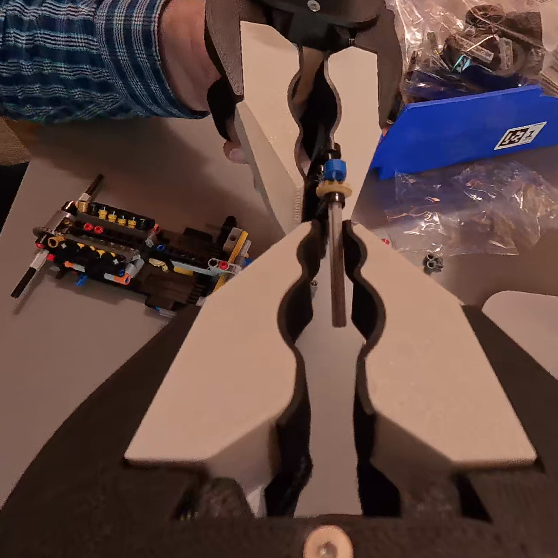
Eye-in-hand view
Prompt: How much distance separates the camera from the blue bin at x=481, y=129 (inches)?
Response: about 13.0 in

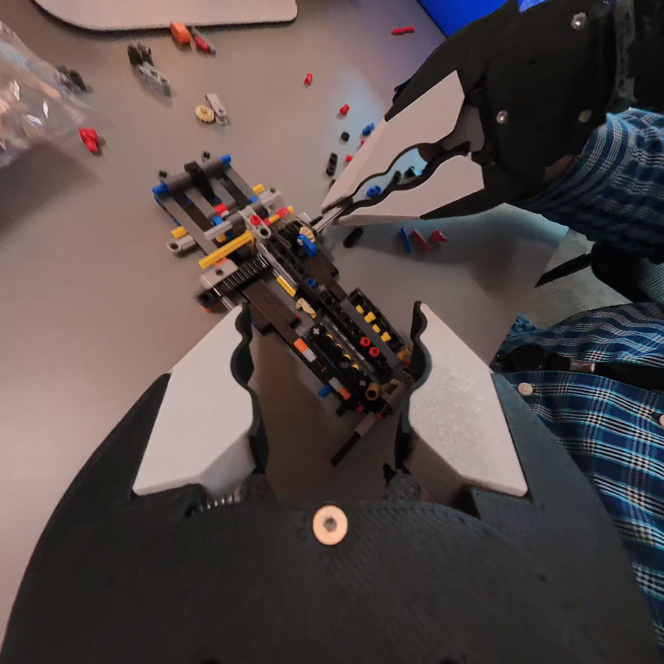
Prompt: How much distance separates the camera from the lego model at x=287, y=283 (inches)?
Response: about 7.0 in

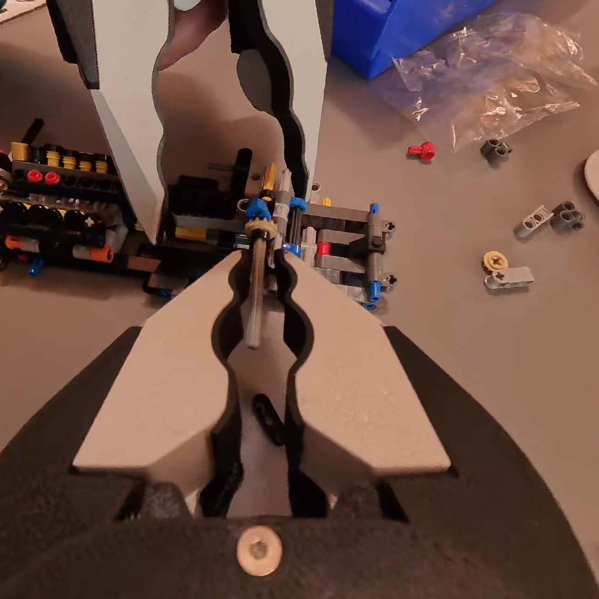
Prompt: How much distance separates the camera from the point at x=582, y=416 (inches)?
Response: about 7.4 in

